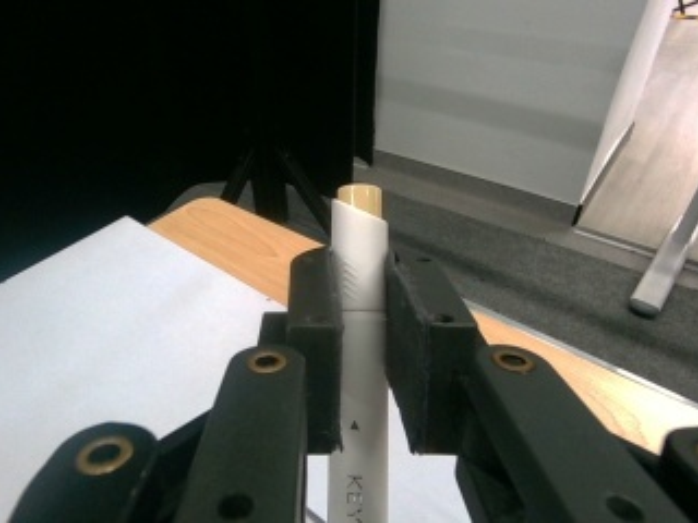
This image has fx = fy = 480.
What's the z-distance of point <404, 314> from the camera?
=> 8.6 centimetres.
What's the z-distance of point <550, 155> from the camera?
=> 151.5 centimetres.
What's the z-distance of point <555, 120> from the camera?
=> 145.6 centimetres.
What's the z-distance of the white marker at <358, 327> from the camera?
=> 9.6 centimetres.
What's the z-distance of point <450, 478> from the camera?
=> 26.2 centimetres.
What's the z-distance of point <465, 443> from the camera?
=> 7.6 centimetres.
